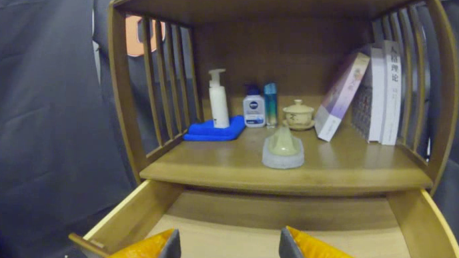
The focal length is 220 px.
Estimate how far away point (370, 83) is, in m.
0.367
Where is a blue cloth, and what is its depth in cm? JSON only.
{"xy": [203, 132], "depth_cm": 52.6}
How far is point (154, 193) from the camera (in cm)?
38.8
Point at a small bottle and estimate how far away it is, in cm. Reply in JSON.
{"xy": [254, 102], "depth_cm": 56.4}
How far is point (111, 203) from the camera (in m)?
1.051
